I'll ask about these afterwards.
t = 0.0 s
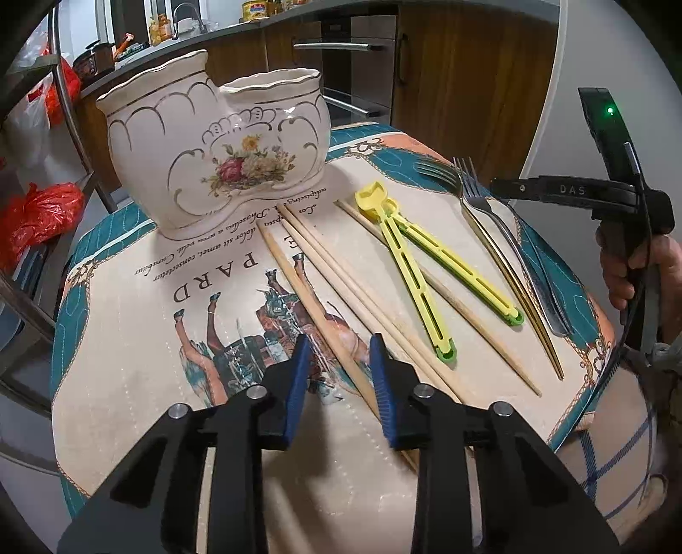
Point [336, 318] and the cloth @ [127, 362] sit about 5.3 inches from each other.
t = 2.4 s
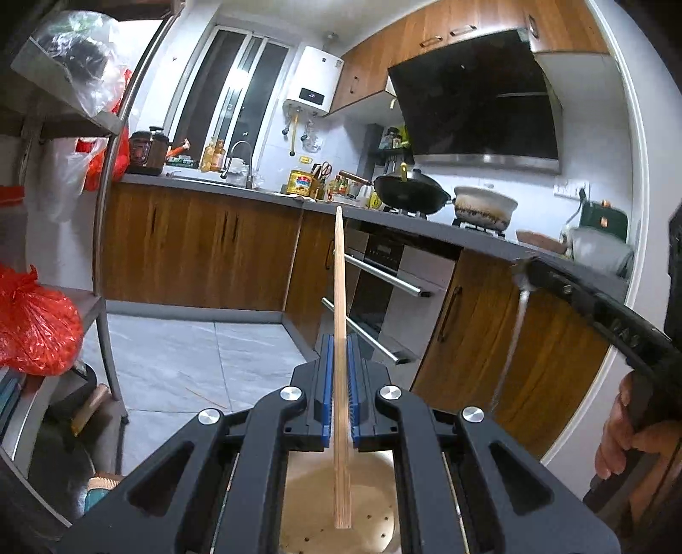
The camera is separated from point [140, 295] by 45.2 inches.
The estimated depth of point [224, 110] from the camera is 62.2 inches.
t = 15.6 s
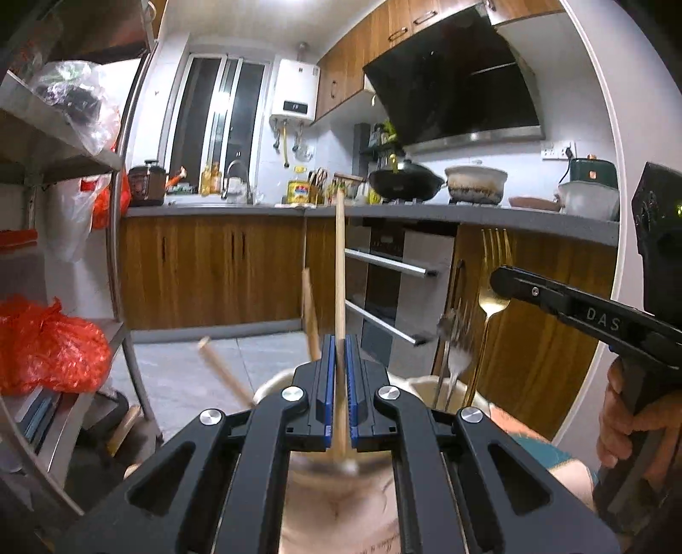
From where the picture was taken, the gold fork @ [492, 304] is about 6.4 inches away.
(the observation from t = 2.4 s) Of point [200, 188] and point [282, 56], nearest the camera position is point [200, 188].
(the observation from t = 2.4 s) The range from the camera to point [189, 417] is 28.6 inches.
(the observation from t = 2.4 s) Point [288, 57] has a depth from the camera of 63.6 inches.
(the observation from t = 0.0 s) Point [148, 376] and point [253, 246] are 4.4 inches apart.
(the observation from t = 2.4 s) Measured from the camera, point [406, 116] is 49.1 inches away.
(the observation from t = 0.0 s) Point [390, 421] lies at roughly 2.8 inches from the camera.
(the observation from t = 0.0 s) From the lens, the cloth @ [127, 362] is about 4.6 inches away.
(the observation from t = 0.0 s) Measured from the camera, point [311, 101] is 6.1 inches away.
